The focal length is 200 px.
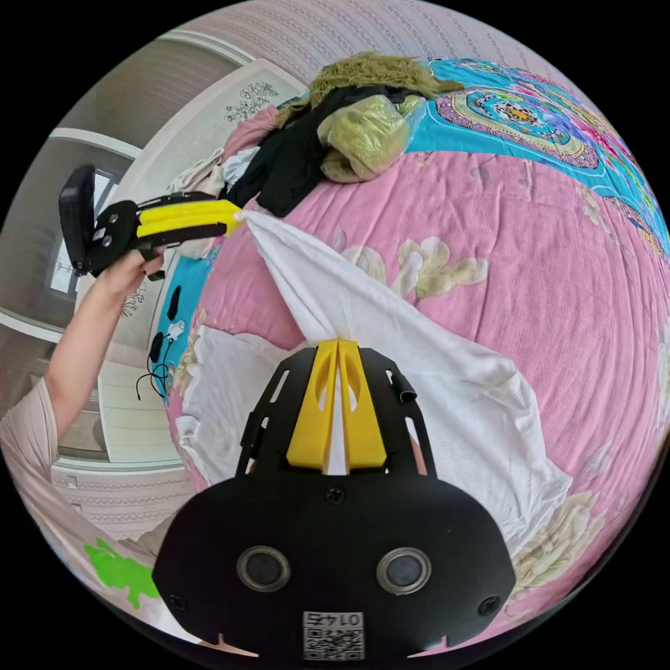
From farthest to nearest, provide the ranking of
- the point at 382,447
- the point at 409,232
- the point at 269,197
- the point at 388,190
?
the point at 269,197 → the point at 388,190 → the point at 409,232 → the point at 382,447

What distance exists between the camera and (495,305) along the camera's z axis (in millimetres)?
122

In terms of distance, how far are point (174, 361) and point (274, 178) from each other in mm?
609

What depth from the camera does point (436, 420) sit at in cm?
13.7

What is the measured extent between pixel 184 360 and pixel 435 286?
1.972 ft

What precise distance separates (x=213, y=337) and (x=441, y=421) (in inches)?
15.11

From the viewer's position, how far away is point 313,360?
101 millimetres

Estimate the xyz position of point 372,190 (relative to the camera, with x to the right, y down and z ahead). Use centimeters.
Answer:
(5.2, -19.8, 21.0)

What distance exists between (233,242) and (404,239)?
41.2 cm

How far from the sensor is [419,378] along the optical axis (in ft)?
0.486

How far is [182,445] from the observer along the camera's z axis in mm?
303

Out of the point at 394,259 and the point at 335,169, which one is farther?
the point at 335,169

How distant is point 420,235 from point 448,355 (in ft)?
0.394

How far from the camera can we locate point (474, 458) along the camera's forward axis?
11.6 centimetres

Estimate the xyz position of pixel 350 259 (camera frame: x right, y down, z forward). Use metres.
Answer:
(0.018, -0.088, 0.202)

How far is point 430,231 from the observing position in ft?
0.530

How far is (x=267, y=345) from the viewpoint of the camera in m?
0.247

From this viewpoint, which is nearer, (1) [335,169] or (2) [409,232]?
(2) [409,232]

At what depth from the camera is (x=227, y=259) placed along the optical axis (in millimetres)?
399

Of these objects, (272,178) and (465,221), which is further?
(272,178)

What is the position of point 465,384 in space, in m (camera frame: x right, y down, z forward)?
(0.102, 0.034, 0.129)

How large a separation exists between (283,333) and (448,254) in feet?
0.662

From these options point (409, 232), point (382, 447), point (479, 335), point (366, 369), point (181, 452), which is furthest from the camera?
point (181, 452)
